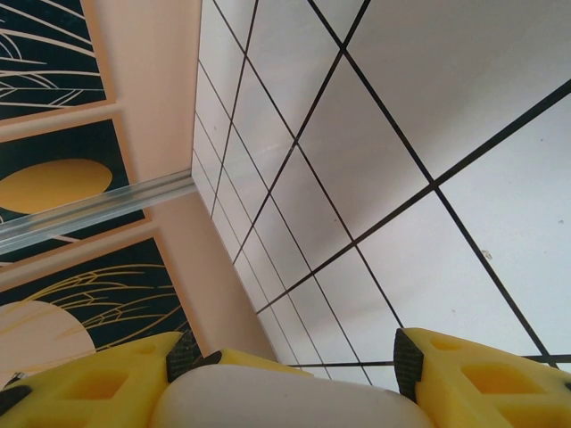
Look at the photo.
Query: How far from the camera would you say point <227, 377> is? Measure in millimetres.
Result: 72 millimetres
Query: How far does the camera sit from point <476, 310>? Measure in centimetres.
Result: 20 centimetres
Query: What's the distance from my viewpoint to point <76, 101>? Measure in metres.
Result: 0.46 metres
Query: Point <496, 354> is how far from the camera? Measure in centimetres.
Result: 7 centimetres
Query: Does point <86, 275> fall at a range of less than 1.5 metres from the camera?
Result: yep
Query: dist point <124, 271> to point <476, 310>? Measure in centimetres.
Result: 65 centimetres
